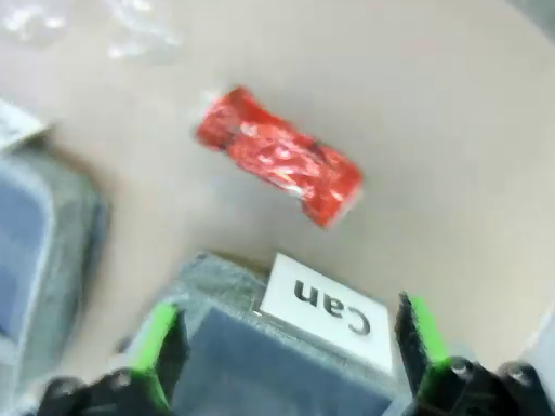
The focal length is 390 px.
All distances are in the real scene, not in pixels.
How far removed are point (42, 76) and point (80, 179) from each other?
4.19 inches

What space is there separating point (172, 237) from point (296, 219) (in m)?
0.10

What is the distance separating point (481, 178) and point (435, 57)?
0.11m

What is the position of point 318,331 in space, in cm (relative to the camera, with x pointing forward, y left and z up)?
(25.8, -2.8, -8.4)

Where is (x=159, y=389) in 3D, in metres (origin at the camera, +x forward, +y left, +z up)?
(0.095, 0.032, -0.049)

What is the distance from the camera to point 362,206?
1.040ft

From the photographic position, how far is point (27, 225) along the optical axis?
310 mm

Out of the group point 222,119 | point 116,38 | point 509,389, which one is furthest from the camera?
point 116,38

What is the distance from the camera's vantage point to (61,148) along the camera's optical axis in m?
0.30

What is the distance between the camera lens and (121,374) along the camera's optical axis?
9.6 cm

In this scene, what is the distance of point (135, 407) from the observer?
3.29 inches

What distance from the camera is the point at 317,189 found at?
0.27m

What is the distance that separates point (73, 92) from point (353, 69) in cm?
23.6

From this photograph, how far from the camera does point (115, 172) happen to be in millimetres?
309

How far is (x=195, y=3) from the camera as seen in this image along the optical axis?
0.941 ft

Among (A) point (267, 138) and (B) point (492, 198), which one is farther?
(B) point (492, 198)

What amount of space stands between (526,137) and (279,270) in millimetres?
254

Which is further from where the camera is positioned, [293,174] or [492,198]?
[492,198]

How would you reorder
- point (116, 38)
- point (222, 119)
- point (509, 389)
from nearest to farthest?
1. point (509, 389)
2. point (222, 119)
3. point (116, 38)

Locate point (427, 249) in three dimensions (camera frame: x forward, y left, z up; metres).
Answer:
(0.324, -0.130, -0.035)

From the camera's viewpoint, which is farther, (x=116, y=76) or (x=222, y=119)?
(x=116, y=76)

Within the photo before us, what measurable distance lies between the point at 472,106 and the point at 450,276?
15.2 cm

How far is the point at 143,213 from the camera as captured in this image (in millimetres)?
315
